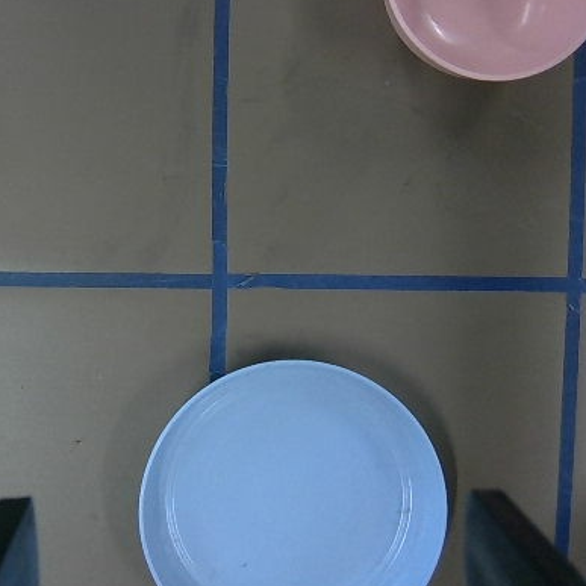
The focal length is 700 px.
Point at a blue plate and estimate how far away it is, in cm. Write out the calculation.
Location: (293, 491)
Endpoints: (141, 489), (444, 489)
Size in pixels = 444 - 141 = 303 px
True size ~ 19.7 cm
Depth = focal length * true size / size in pixels = 700 * 19.7 / 303 = 45.5 cm
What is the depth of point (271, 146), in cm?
46.7
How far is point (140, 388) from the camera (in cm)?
47.6
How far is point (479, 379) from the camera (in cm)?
47.6
